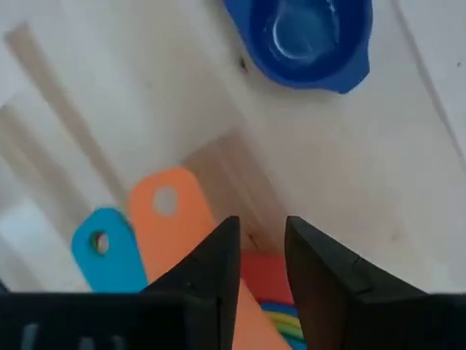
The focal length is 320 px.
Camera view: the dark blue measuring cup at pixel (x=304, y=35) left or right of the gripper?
Looks like right.
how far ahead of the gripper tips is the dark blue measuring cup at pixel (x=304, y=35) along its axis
6.2 centimeters along the approach axis.
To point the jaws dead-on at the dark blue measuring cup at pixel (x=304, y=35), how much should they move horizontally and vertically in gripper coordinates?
It's 2.1 centimeters to the right and 6.6 centimeters up in the gripper's frame.
